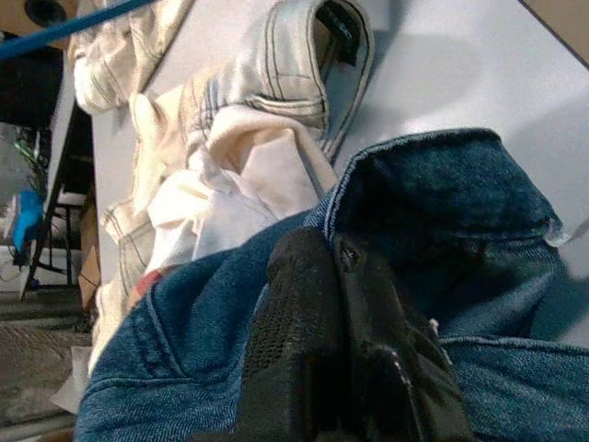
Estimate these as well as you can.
1. I'd like the distance from the camera to the spot at (525, 137).
a: 4.6 centimeters
b: 2.7 centimeters
c: 14.0 centimeters
d: 8.0 centimeters
c
2. I'd like the distance from the camera to the spot at (314, 31).
a: 11.6 centimeters
b: 6.5 centimeters
c: 20.7 centimeters
d: 37.0 centimeters
c
3. I'd like the distance from the camera to the spot at (569, 359).
a: 9.3 centimeters
b: 2.0 centimeters
c: 4.3 centimeters
a
4. I'd like the distance from the camera to the spot at (144, 337).
a: 13.1 centimeters
b: 7.0 centimeters
a
5. I'd like the distance from the camera to the spot at (288, 314).
a: 6.4 centimeters
b: 13.9 centimeters
a
6. I'd like the distance from the camera to the spot at (523, 188).
a: 2.8 centimeters
b: 22.2 centimeters
c: 5.6 centimeters
d: 11.2 centimeters
d
7. Give me the depth of the spot at (565, 349).
a: 9.4 centimeters
b: 5.4 centimeters
c: 16.4 centimeters
a
